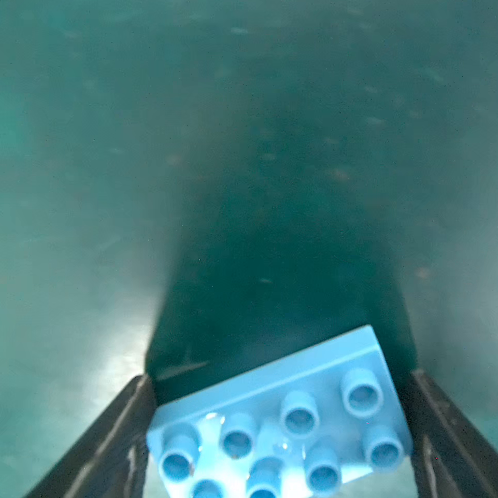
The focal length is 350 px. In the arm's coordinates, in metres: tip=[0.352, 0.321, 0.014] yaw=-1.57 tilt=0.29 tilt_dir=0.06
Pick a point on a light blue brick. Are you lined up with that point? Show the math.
Light blue brick: pixel (283, 426)
Where the gripper would land: (270, 400)
Offset right in the image ~ 0.003 m
Offset up in the image ~ 0.009 m, ignoring height (the point only appears below the landing spot because of the viewpoint)
Image right, in the arm's axes = (cos(yaw), sin(yaw)) = (cos(-1.57), sin(-1.57)) = (0.001, -1.000)
Image up, in the arm's axes = (-sin(yaw), cos(yaw)) = (1.000, 0.001)
Move = offset right * image right + offset up * image up = 0.003 * (0.001, -1.000) + 0.009 * (1.000, 0.001) = (0.009, -0.003) m
Goal = tip + move = (0.352, 0.321) + (0.009, -0.003) = (0.361, 0.318) m
Distance to move = sqrt(0.009**2 + (-0.003)**2) = 0.009 m
Lined up (within 0.02 m)? 0.009 < 0.02, so yes
